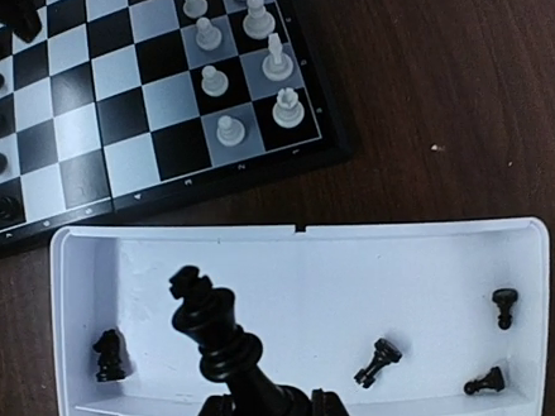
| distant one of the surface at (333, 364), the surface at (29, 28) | The surface at (333, 364). |
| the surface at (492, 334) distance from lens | 233 millimeters. |
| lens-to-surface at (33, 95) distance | 252 millimeters. |
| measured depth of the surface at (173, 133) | 243 millimeters. |
